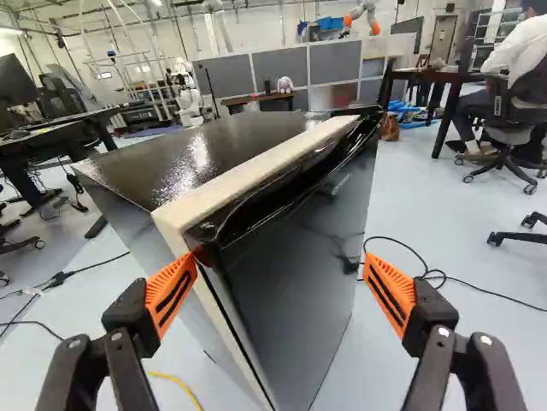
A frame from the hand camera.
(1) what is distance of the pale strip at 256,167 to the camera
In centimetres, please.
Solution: roughly 23.7 cm
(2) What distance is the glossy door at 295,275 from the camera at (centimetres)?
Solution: roughly 27.4 cm
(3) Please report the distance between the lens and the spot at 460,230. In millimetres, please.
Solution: roughly 1235 mm
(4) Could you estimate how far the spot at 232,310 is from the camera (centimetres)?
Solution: roughly 19.7 cm
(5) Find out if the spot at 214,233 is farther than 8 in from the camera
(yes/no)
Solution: no
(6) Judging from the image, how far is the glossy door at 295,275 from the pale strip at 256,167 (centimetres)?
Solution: roughly 14.9 cm
